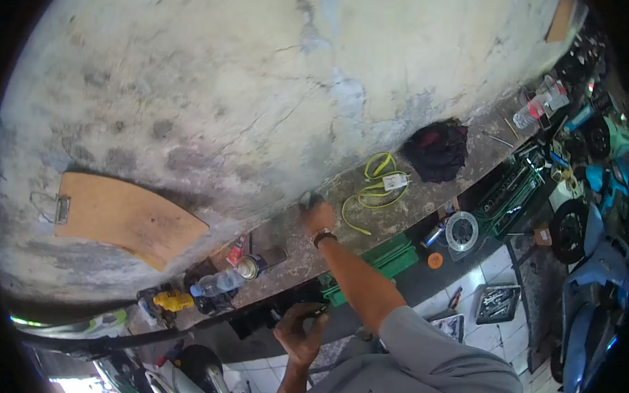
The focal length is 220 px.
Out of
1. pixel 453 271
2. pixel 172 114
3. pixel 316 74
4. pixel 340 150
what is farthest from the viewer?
pixel 453 271

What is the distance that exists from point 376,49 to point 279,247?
0.61 meters

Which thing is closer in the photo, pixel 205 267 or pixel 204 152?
pixel 204 152

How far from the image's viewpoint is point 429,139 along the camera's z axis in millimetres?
501

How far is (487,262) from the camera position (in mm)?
1084

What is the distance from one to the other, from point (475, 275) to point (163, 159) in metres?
1.68

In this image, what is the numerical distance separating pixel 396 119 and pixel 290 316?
0.46 metres

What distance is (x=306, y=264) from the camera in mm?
651

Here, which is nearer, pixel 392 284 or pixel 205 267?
pixel 392 284

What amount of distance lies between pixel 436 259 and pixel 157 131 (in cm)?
131.1

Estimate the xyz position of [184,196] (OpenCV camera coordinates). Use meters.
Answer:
(-0.270, 0.001, 0.387)

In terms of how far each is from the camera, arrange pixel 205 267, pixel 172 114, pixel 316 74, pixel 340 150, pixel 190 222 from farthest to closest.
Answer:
pixel 205 267 → pixel 340 150 → pixel 190 222 → pixel 316 74 → pixel 172 114

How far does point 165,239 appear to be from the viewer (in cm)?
39.3

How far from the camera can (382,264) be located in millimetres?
1047

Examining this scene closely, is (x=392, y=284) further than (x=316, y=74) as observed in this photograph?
Yes

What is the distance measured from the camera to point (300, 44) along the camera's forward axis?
0.22 meters

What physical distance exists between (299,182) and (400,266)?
2.682 ft

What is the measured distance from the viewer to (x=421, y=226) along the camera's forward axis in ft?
4.06

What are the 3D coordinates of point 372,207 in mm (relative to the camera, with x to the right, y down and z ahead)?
(172, 31, 618)

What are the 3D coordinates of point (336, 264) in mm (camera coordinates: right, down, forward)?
(47, 145, 444)

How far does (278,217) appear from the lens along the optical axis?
2.249ft

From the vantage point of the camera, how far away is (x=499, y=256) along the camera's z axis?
1053 mm

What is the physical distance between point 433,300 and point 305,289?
84.3 centimetres
